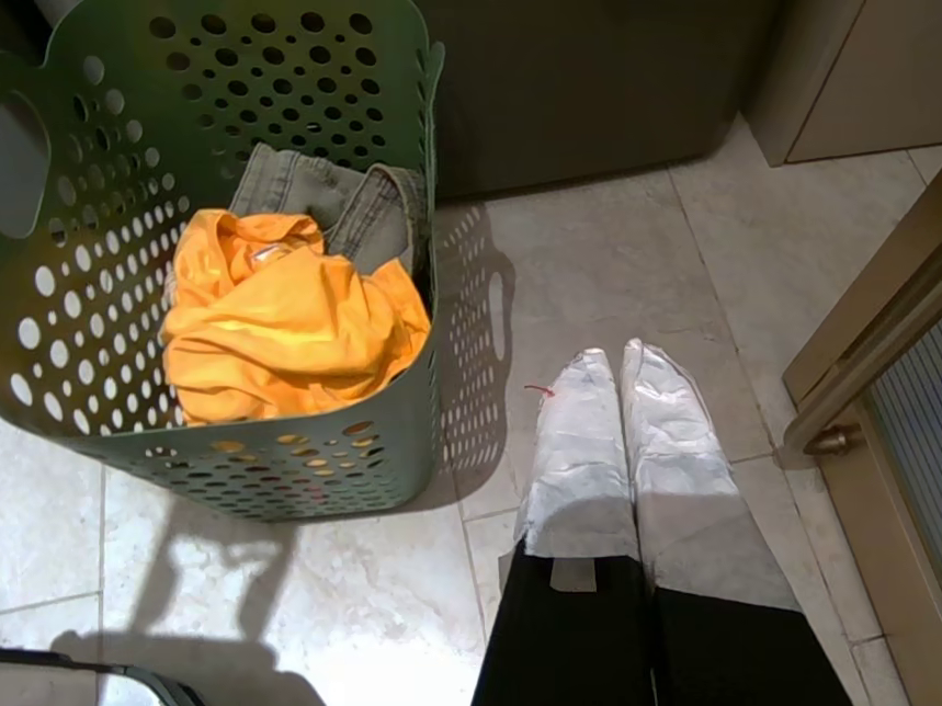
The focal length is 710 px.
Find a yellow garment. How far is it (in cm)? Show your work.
Location: (294, 332)
Edge pixels: (165, 318), (424, 308)
Size in pixels = sqrt((424 - 165)^2 + (318 - 308)^2) = 259 px
Actual size: about 20.2 cm
Depth = focal length * actual size / size in pixels = 710 * 20.2 / 259 = 55.4 cm
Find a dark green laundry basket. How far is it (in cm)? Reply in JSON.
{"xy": [177, 80], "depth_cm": 60.2}
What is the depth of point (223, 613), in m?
0.634
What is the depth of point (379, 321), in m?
0.586
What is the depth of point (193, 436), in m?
0.412
